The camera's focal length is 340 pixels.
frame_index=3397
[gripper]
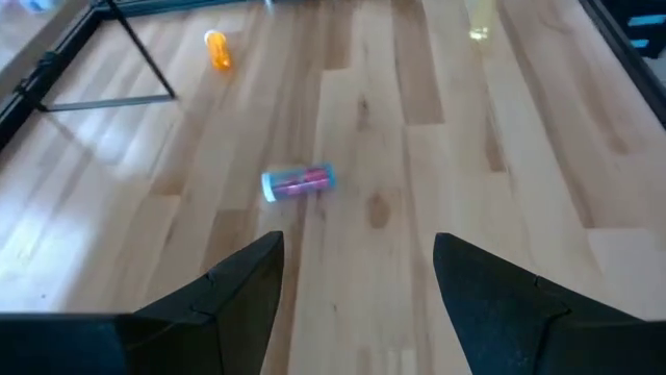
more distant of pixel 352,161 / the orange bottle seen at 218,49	the orange bottle seen at 218,49
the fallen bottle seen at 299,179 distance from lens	12.1 in
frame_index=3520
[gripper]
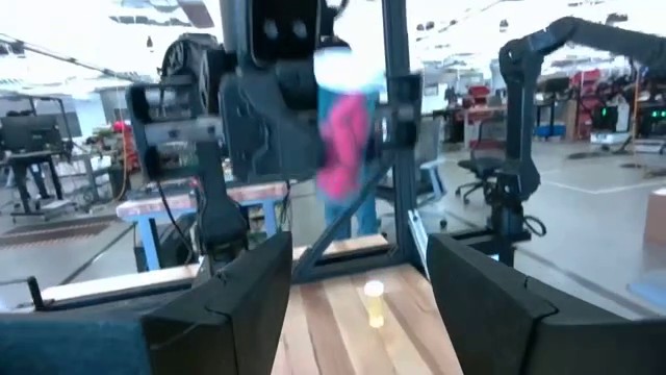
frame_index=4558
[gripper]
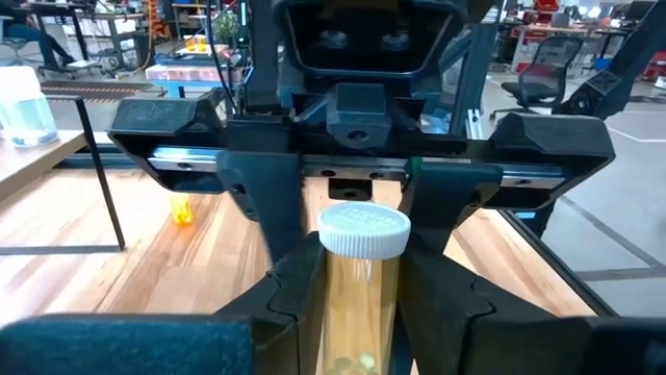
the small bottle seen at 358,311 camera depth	3.7 in
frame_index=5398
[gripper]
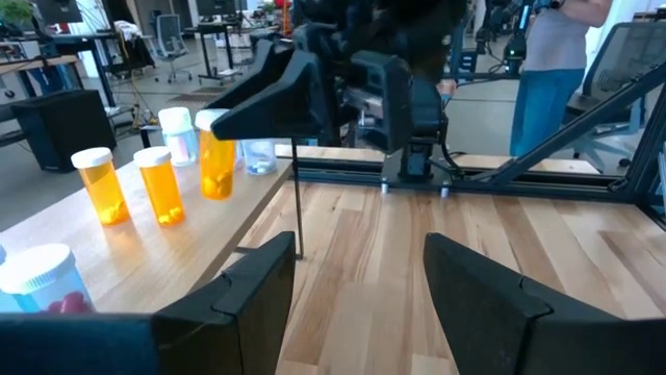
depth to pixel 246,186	13.5 in
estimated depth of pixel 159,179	10.5 in
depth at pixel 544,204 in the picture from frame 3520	141.6 in
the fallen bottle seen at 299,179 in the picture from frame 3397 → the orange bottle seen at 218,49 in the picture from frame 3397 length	10.3 in
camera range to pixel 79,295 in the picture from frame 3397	11.7 in
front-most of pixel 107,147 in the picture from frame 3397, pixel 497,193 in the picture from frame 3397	pixel 497,193 in the picture from frame 3397
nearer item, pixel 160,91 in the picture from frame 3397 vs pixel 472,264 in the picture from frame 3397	pixel 472,264 in the picture from frame 3397
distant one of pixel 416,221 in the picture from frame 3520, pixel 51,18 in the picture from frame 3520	pixel 51,18 in the picture from frame 3520
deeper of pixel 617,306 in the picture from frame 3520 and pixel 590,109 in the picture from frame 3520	pixel 590,109 in the picture from frame 3520
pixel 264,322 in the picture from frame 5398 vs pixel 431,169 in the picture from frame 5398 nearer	pixel 264,322 in the picture from frame 5398
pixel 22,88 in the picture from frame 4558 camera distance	11.1 in
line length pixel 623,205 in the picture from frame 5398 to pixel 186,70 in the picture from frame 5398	220.3 in
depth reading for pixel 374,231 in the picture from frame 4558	3.5 in
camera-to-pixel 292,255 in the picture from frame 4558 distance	3.4 in
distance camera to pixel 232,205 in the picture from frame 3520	24.2 in
